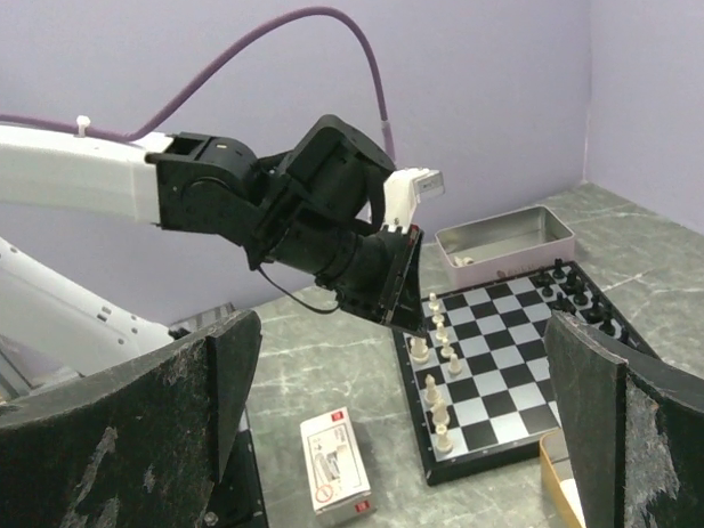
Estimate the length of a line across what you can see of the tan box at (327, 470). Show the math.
True size ≈ 5.3 cm
Endpoints: (308, 476), (362, 460)
Apparent size = √((362 − 308)² + (476 − 460)²) = 56 px
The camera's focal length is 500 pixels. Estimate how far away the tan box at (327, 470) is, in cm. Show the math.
Depth = focal length × true size ÷ apparent size = 500 × 5.3 ÷ 56 = 47.3 cm
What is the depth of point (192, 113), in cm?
65.7
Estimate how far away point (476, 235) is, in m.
0.829
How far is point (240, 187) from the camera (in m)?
0.363
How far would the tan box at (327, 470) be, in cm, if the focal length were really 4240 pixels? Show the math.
Depth = focal length × true size ÷ apparent size = 4240 × 5.3 ÷ 56 = 401.3 cm
